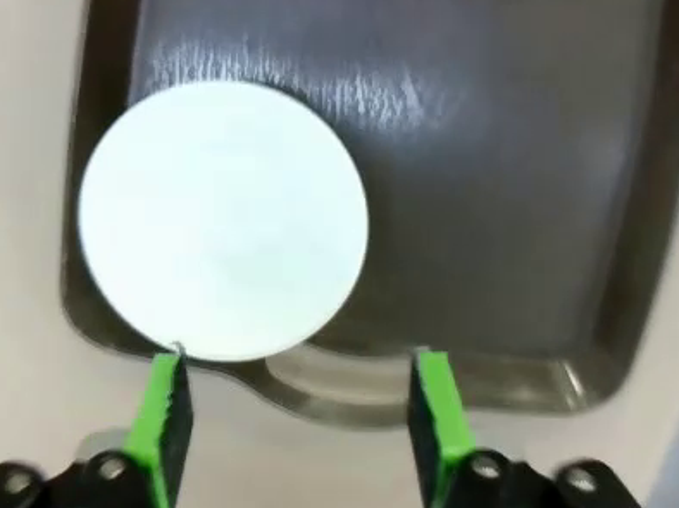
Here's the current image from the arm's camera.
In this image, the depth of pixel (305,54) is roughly 27.0 cm.
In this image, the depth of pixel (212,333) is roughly 25.0 cm.
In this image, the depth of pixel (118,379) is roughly 31.9 cm.
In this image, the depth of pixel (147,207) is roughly 23.5 cm.
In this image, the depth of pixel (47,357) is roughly 31.4 cm.
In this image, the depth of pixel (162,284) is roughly 24.4 cm.
